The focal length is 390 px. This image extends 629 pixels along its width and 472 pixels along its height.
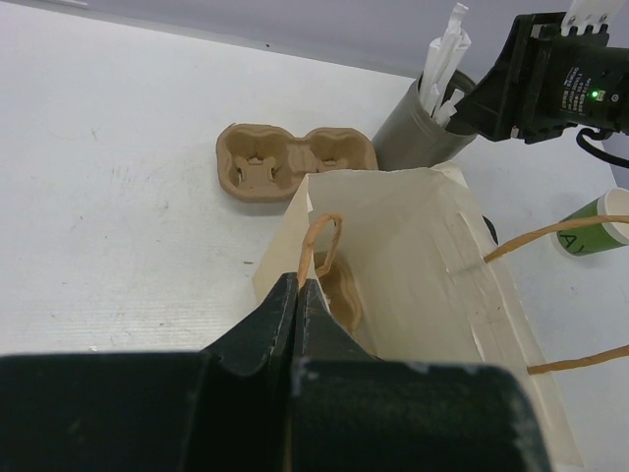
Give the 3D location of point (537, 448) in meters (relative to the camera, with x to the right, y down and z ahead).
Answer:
(0.017, 0.016, 0.029)

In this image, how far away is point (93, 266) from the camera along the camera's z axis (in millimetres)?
436

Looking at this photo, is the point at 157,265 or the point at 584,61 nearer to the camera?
the point at 584,61

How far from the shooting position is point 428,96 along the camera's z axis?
490 millimetres

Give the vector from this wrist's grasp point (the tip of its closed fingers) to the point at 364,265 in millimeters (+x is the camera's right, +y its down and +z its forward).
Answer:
(63, 10, 285)

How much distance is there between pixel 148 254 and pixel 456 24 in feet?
1.454

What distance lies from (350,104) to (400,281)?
35.9 centimetres

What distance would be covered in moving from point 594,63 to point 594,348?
0.487 meters

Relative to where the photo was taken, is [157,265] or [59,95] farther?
[59,95]

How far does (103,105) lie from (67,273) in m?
0.229

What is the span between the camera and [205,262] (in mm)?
474

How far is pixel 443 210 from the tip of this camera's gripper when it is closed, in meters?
0.182

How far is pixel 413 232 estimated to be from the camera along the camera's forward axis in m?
0.333

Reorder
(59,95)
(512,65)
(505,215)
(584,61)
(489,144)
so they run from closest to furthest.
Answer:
(584,61)
(512,65)
(59,95)
(505,215)
(489,144)

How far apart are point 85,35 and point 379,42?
1.495 feet

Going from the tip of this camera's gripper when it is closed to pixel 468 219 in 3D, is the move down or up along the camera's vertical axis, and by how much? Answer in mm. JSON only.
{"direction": "up", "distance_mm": 32}

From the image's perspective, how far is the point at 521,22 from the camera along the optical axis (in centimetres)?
29.9

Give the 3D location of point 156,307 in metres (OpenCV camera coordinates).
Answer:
(-0.178, 0.077, 0.441)

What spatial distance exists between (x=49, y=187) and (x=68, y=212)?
39mm

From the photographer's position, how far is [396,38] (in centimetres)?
65.4

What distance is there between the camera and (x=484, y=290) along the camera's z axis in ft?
0.903

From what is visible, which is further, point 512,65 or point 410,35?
point 410,35

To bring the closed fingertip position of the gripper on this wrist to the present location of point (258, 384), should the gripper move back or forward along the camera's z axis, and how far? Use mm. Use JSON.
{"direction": "back", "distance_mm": 99}

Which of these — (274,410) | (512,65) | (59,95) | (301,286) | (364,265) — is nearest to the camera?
(274,410)

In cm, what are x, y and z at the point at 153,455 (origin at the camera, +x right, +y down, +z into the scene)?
(-1.2, 1.6, 2.9)

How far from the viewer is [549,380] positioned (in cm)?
23.9

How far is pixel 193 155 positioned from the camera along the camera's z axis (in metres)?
0.517
